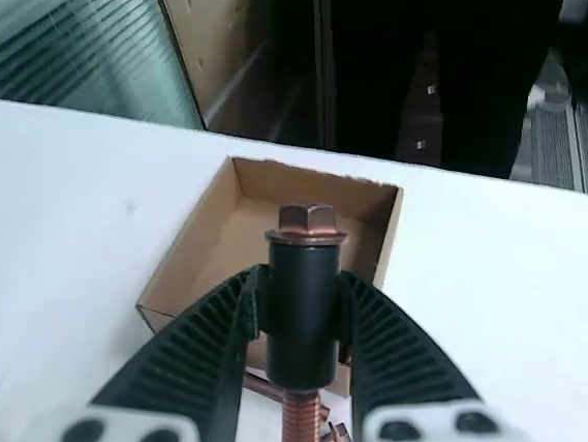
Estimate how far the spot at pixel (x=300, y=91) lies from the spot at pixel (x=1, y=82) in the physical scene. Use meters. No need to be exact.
1.10 m.
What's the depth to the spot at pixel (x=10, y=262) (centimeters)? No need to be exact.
42 cm.
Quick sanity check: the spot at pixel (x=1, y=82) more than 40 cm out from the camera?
Yes.
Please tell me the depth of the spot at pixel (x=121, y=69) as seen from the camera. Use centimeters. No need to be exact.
103 cm.
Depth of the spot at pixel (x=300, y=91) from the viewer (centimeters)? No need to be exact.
175 cm.
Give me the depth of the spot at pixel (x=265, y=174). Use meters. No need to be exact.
0.41 m.
